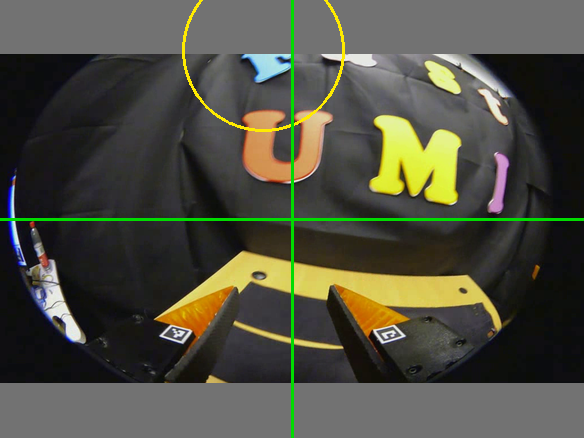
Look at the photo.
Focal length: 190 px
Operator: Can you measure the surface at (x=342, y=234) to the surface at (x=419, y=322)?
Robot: 20.4 in
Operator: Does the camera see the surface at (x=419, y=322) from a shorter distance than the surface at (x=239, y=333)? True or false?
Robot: true
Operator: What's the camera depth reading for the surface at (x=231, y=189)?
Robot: 24.3 in
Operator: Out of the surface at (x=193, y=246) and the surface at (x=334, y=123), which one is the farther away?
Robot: the surface at (x=193, y=246)
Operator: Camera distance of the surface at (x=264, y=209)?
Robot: 24.1 in
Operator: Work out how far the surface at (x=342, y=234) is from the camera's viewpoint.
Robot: 22.5 in
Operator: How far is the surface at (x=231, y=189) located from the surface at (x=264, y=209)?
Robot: 5.9 in
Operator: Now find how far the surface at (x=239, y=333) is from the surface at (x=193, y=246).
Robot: 19.7 in
